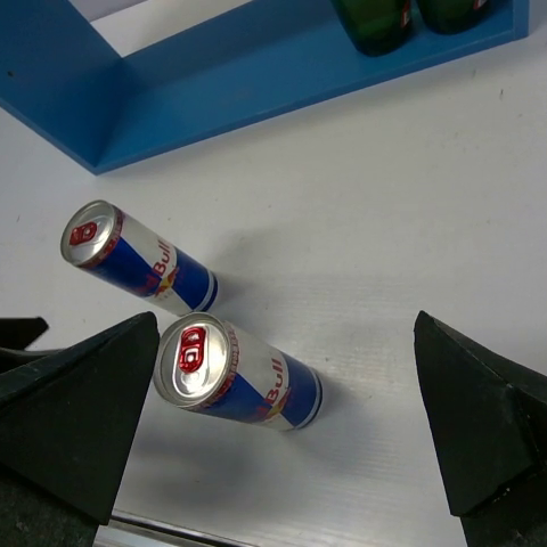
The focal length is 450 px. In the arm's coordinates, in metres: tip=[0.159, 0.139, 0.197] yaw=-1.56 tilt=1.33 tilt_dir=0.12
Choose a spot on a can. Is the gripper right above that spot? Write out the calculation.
Can: pixel (215, 370)
Where the gripper would land: (409, 404)
Gap right in the picture: about -0.070 m
Gap up in the picture: about 0.004 m
Picture right, in the arm's axes = (cos(yaw), sin(yaw)) = (cos(-1.56), sin(-1.56)) = (0.011, -1.000)
Picture up, in the arm's axes = (-sin(yaw), cos(yaw)) = (1.000, 0.011)
Move = gap right * picture right + gap up * picture up = -0.070 * (0.011, -1.000) + 0.004 * (1.000, 0.011) = (0.003, 0.070) m
New position = tip + move = (0.159, 0.139) + (0.003, 0.070) = (0.162, 0.209) m
Distance to move = sqrt(0.003^2 + 0.070^2) = 0.070 m
Lined up (within 0.02 m)? 0.070 >= 0.02, so no
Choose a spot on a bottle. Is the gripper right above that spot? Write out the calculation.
Bottle: pixel (377, 25)
Where the gripper would land: (409, 404)
Gap right in the picture: about 0.013 m (measured parallel to the ground, though from here the point appears left of the landing spot)
Gap up in the picture: about 0.331 m
Picture right, in the arm's axes = (cos(yaw), sin(yaw)) = (cos(-1.56), sin(-1.56)) = (0.011, -1.000)
Picture up, in the arm's axes = (-sin(yaw), cos(yaw)) = (1.000, 0.011)
Move = gap right * picture right + gap up * picture up = 0.013 * (0.011, -1.000) + 0.331 * (1.000, 0.011) = (0.331, -0.009) m
New position = tip + move = (0.159, 0.139) + (0.331, -0.009) = (0.490, 0.130) m
Distance to move = sqrt(0.331^2 + (-0.009)^2) = 0.331 m
Lined up (within 0.02 m)? 0.331 >= 0.02, so no
